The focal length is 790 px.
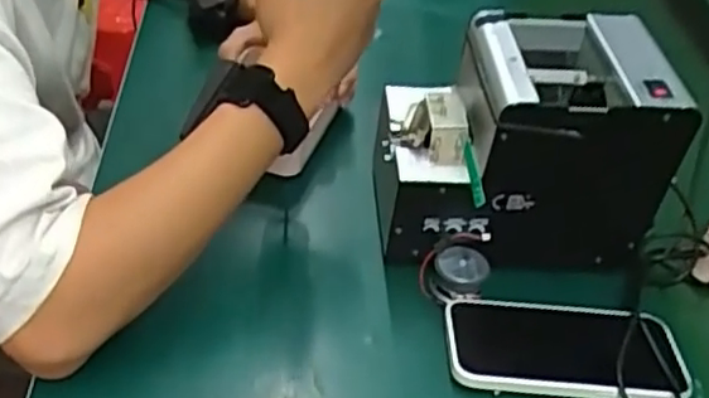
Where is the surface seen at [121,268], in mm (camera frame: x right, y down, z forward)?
(-144, 43, 467)

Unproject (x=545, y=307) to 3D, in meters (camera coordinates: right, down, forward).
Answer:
(0.132, 0.079, 0.581)

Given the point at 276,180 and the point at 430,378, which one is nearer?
the point at 430,378

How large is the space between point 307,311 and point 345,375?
77 mm

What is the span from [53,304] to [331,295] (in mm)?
216

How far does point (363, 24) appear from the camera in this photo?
0.563 meters

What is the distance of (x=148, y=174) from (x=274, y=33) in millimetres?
146

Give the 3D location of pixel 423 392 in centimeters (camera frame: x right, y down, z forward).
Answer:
(4.4, 12.9, 52.7)

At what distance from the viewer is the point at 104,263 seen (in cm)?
46.4

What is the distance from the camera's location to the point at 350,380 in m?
0.524

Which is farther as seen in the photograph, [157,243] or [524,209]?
[524,209]

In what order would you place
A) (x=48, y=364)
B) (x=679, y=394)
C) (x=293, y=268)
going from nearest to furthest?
1. (x=48, y=364)
2. (x=679, y=394)
3. (x=293, y=268)

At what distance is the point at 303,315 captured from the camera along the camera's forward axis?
587mm

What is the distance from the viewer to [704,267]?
0.635m

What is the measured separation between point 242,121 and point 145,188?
7.6cm

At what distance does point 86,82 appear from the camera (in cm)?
81.9

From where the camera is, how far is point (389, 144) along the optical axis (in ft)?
2.004

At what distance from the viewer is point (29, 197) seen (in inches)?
17.51

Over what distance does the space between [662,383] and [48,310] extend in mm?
387

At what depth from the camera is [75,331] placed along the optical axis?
462mm

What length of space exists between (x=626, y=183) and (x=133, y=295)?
33.5cm

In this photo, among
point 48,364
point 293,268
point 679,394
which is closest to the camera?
point 48,364

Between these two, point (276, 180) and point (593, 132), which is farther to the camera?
point (276, 180)
